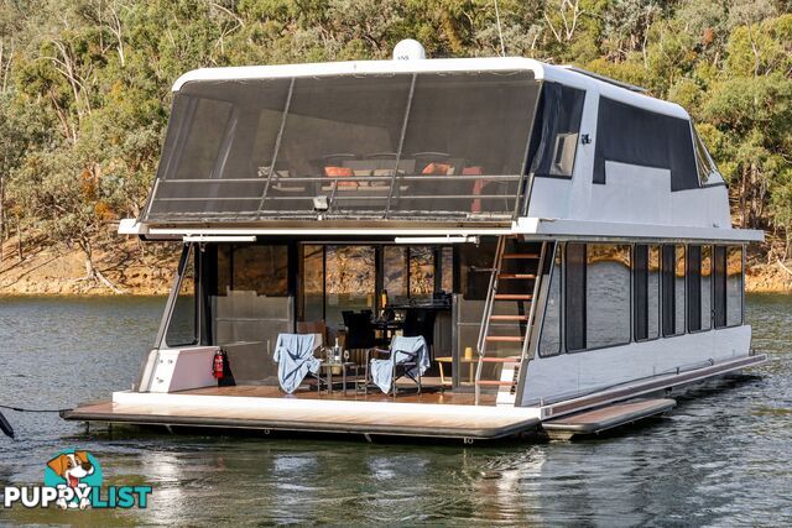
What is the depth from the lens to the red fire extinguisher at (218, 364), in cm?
1903.1
